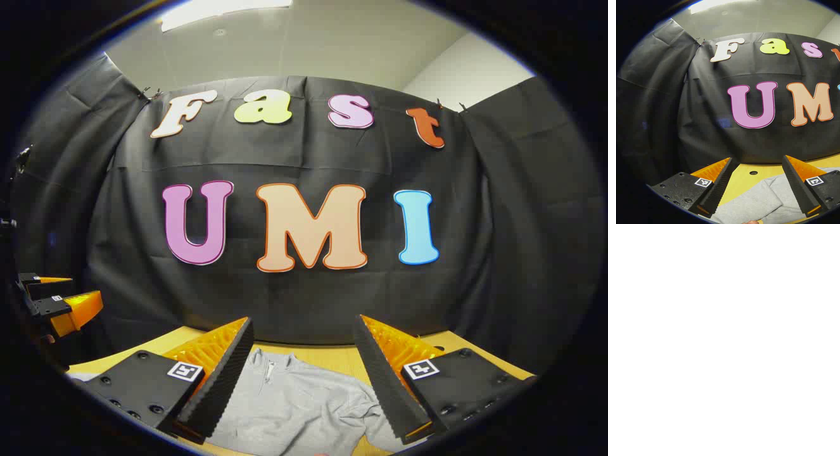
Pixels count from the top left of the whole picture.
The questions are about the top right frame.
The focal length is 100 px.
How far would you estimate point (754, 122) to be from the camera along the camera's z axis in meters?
0.576

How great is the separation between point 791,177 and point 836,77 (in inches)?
33.93

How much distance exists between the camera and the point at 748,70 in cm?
60.3

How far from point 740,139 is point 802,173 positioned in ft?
1.840

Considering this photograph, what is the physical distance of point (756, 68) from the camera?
1.927ft

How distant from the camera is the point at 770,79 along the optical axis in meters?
0.552

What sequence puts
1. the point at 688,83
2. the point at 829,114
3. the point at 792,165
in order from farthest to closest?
the point at 688,83 → the point at 829,114 → the point at 792,165

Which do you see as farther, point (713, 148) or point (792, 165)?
point (713, 148)

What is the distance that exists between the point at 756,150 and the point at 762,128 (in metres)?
0.173

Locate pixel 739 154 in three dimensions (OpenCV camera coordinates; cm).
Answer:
(6.2, 33.2, 63.0)

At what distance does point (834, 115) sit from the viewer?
368mm

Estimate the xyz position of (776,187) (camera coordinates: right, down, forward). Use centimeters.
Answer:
(18.1, 39.2, 28.5)

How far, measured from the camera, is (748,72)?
0.603m

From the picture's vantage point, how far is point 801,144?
1.557ft

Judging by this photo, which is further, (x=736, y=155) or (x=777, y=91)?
(x=736, y=155)

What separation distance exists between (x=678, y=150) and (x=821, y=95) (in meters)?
1.078

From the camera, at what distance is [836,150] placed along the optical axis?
32.6cm
